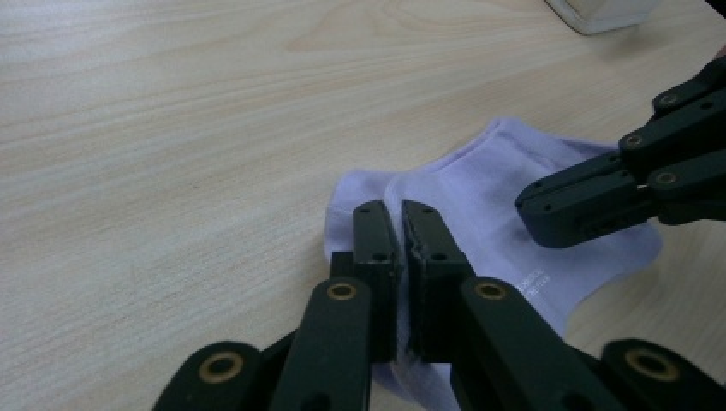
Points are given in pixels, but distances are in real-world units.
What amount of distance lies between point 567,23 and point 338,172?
0.817 feet

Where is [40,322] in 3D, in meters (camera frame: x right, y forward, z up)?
(-0.090, 0.103, -0.033)

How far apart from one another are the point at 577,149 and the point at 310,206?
5.64 inches

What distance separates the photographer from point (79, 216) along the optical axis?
0.391 feet

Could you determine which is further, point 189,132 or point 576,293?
point 576,293

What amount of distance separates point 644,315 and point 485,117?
126 mm

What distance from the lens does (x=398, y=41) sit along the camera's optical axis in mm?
214

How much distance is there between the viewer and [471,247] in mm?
152

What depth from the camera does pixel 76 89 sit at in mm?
139

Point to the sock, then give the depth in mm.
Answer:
(497,201), 171 mm

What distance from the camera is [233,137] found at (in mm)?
151

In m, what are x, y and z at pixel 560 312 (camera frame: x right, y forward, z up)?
(0.084, 0.157, -0.045)

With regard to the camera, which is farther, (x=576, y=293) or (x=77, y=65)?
(x=576, y=293)

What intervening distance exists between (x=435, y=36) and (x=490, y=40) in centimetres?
4.4

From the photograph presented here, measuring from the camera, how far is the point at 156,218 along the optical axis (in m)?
0.127

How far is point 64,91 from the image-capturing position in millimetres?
137

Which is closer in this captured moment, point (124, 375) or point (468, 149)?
point (124, 375)

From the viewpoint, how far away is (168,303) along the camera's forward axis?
11.6 centimetres
